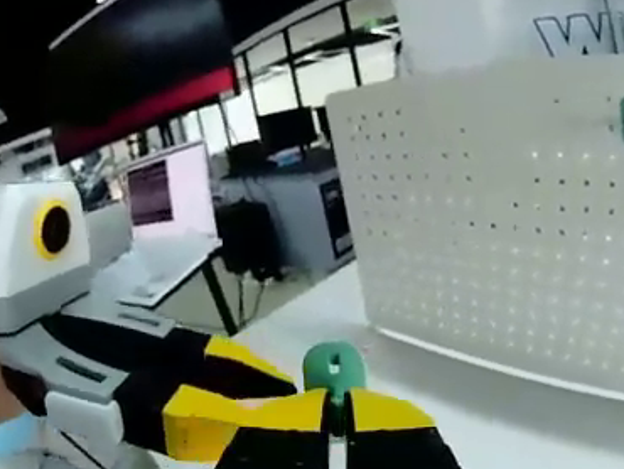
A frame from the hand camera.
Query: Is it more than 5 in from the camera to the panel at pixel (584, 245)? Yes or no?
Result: Yes
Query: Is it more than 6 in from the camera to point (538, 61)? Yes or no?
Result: Yes
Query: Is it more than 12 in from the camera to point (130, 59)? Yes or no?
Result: Yes
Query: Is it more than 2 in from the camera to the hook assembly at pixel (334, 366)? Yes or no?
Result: Yes
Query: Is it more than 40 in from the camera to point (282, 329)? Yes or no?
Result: No
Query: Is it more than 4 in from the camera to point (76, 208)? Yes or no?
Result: Yes
